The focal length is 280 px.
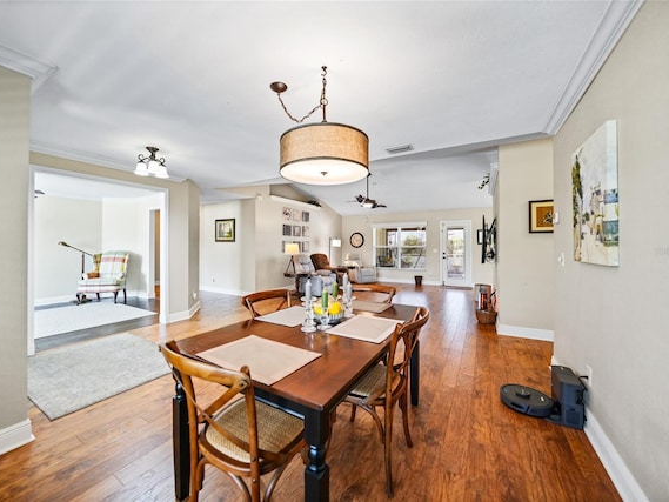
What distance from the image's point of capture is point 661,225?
1.25 metres

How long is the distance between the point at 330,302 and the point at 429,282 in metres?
7.93

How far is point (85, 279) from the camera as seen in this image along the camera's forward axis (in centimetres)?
555

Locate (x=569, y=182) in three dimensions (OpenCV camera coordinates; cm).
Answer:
(185, -54, 232)

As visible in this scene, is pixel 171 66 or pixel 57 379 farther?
pixel 57 379

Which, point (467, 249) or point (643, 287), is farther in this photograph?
point (467, 249)

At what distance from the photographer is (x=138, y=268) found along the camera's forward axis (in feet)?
21.3

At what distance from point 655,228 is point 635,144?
448mm

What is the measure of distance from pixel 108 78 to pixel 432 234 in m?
8.70

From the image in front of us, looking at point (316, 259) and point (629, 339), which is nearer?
point (629, 339)

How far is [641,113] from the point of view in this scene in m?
1.39

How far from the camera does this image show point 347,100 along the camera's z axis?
2.32 metres

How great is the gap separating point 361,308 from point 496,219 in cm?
339

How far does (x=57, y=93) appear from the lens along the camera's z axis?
2073 mm

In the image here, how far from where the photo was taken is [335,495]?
1.38 meters

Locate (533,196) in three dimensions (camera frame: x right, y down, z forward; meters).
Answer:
(2.58, -0.71, 3.81)

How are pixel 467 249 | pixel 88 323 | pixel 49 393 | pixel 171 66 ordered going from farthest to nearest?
pixel 467 249
pixel 88 323
pixel 49 393
pixel 171 66

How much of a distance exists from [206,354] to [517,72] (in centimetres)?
264

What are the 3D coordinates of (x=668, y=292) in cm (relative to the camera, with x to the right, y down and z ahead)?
(133, 17, 120)

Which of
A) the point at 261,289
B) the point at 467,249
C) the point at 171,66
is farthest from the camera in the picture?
the point at 467,249

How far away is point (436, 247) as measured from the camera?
360 inches

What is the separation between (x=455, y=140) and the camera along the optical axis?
326cm

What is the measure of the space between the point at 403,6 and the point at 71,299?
788 centimetres
